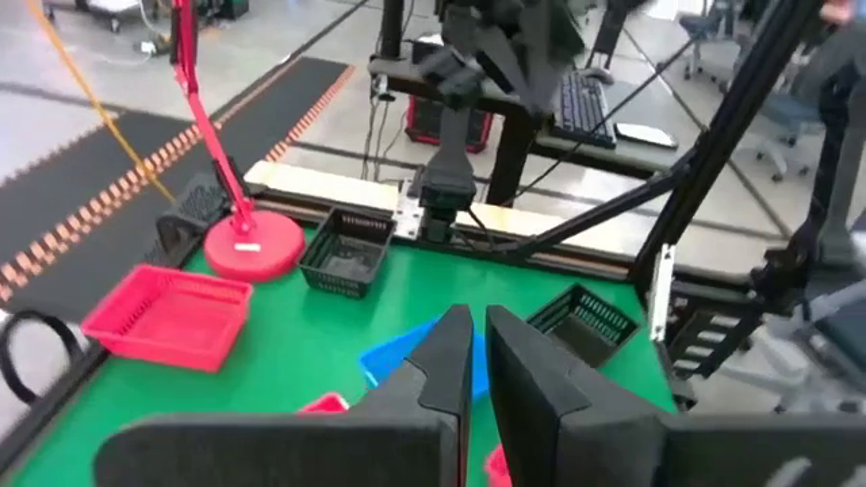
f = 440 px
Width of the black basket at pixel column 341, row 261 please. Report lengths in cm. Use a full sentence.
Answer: From the image, the width of the black basket at pixel column 341, row 261 is estimated at 10.7 centimetres.
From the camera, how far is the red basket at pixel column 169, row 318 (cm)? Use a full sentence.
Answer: The depth of the red basket at pixel column 169, row 318 is 56.6 centimetres.
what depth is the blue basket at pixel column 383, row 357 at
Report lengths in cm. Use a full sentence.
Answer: The camera sees the blue basket at pixel column 383, row 357 at a depth of 53.2 centimetres.
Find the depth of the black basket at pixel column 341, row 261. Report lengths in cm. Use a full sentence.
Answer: From the viewpoint of this photo, the black basket at pixel column 341, row 261 is 69.6 centimetres away.
